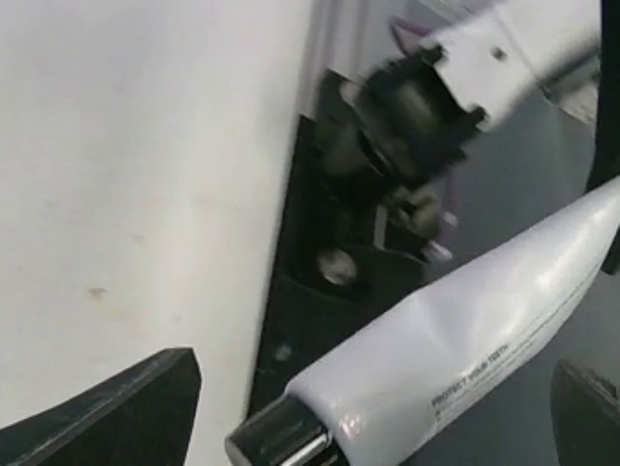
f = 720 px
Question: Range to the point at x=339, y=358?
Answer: Its depth is about 6.4 in.

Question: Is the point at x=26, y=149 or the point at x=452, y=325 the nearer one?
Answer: The nearer one is the point at x=452, y=325.

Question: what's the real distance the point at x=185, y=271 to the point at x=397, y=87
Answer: Around 7.1 in.

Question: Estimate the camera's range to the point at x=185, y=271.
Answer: 18.7 in, roughly.

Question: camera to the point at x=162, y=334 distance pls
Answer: About 17.7 in from the camera.

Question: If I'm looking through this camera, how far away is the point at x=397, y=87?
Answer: Maybe 18.0 in.

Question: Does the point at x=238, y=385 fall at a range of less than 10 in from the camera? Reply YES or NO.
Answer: NO.

